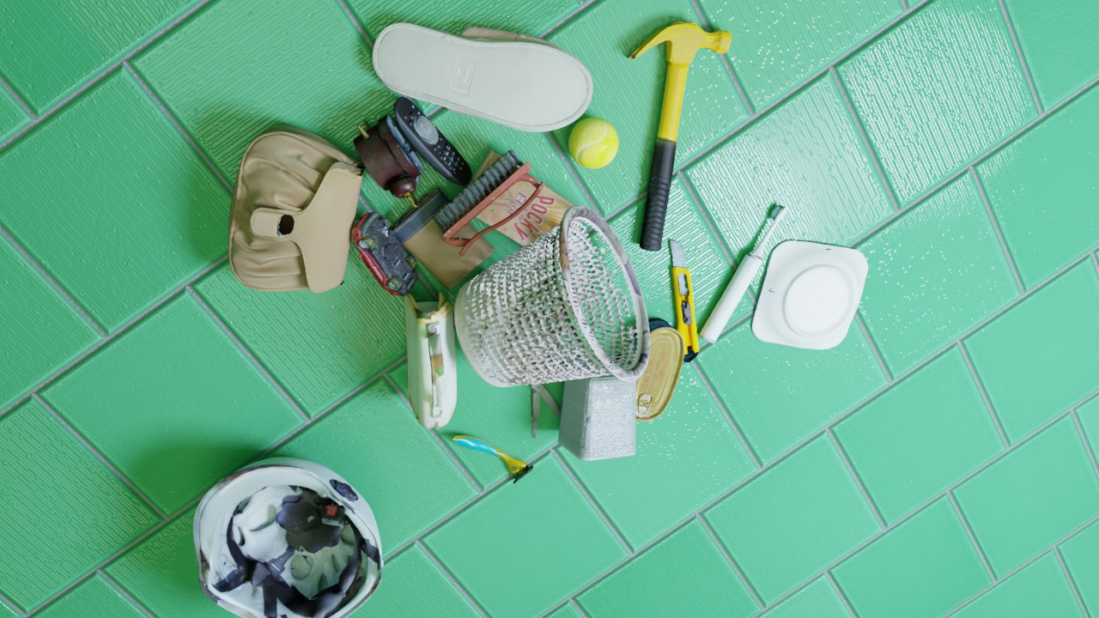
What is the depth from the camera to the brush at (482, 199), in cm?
99.6
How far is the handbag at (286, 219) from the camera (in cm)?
96.9
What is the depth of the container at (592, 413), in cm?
111.8
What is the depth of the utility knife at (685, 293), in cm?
114.4
